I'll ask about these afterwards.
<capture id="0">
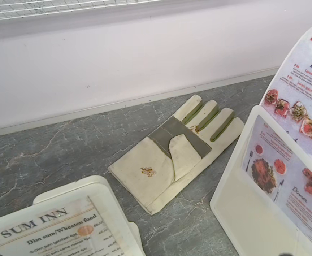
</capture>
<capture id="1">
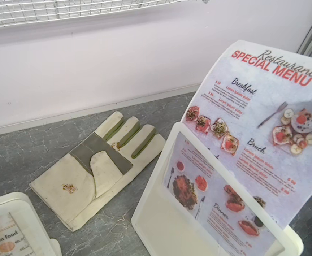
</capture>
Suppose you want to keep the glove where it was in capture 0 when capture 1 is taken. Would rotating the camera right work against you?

yes

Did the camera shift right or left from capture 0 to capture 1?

right

